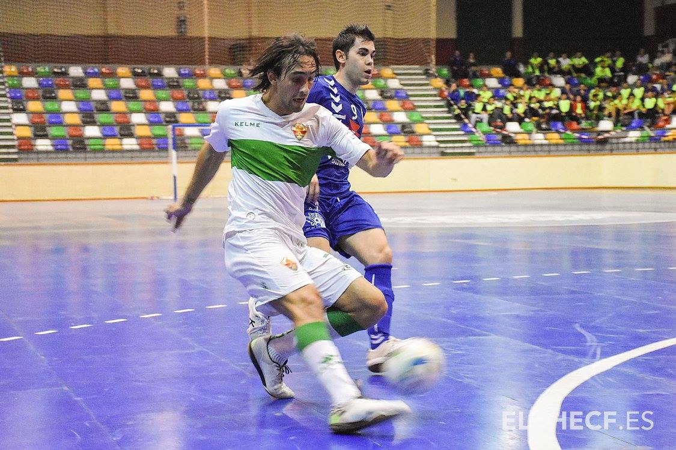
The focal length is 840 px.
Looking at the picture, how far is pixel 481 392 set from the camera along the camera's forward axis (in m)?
4.39

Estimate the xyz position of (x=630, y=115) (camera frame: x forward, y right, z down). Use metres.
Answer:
(31.34, 10.84, -4.07)

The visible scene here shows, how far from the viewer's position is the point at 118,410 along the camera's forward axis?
4.13m

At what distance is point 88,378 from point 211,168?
1.44 meters

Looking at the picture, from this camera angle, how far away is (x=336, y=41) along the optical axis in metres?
5.48

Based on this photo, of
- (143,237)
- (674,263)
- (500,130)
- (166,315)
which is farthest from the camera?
(500,130)

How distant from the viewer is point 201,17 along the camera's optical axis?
31.5 metres

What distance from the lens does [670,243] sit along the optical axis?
1174cm

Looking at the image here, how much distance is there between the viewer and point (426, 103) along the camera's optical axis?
32125 millimetres

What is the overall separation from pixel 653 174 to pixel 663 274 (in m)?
21.5

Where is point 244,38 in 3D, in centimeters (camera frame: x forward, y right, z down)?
(3203, -353, -710)

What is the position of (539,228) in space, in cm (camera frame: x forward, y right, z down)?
(1454, 348, 6)

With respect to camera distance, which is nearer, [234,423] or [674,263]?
[234,423]

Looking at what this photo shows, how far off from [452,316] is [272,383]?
258 cm

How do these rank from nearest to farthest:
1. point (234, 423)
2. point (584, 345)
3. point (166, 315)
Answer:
point (234, 423)
point (584, 345)
point (166, 315)

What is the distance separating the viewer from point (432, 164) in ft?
94.3

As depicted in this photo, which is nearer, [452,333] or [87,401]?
[87,401]

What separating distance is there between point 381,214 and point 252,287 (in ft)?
47.4

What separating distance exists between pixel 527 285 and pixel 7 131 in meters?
22.2

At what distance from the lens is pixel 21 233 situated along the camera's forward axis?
1456 cm

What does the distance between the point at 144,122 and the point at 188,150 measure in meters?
2.50

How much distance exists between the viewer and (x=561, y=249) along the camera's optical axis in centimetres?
1130

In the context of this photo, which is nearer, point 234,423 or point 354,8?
point 234,423
